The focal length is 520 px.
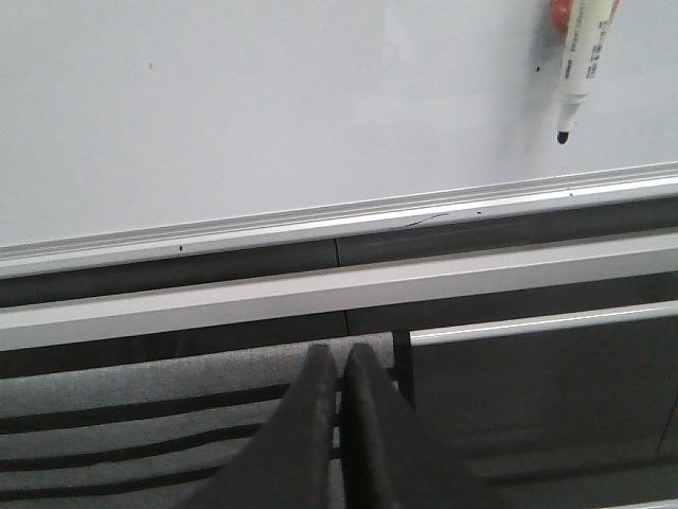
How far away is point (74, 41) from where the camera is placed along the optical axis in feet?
0.811

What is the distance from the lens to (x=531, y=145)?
0.274 metres

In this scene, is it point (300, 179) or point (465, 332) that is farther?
point (465, 332)

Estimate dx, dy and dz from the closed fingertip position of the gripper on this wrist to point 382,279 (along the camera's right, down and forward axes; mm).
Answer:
(27, -5, 200)

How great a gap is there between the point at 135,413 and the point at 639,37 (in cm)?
39.1

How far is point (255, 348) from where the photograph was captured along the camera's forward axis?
35.6 cm

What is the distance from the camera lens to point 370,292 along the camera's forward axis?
0.320 metres

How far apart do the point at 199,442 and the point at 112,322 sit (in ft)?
0.424

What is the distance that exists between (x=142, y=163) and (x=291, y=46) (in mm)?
104

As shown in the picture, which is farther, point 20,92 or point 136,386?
point 136,386

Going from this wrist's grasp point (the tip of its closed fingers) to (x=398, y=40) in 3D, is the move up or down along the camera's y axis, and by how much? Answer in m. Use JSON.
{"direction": "up", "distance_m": 0.123}

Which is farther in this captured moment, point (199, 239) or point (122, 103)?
point (199, 239)

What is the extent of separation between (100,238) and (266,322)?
0.374 feet

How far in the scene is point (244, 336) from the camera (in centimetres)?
35.2

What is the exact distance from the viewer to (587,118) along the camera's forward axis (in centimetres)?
26.5

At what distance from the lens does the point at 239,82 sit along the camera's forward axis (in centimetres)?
25.7

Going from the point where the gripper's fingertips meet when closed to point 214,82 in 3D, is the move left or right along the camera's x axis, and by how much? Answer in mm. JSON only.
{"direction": "left", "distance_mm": 61}

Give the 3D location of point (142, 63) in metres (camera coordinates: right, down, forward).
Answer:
(-0.095, -0.082, 0.253)

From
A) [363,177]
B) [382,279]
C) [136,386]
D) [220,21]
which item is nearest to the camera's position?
[220,21]

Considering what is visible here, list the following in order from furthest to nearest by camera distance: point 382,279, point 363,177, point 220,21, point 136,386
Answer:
point 136,386
point 382,279
point 363,177
point 220,21

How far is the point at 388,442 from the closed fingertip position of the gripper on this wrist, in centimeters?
4.1

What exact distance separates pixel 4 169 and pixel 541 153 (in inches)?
11.29

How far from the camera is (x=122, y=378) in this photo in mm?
368

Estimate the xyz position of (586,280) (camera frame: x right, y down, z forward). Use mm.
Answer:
(146, 28, 312)

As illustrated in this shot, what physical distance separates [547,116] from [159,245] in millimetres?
224

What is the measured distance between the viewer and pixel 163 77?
0.841 ft

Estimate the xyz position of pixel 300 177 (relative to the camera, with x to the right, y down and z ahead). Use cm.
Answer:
(-2.1, -3.1, 28.6)
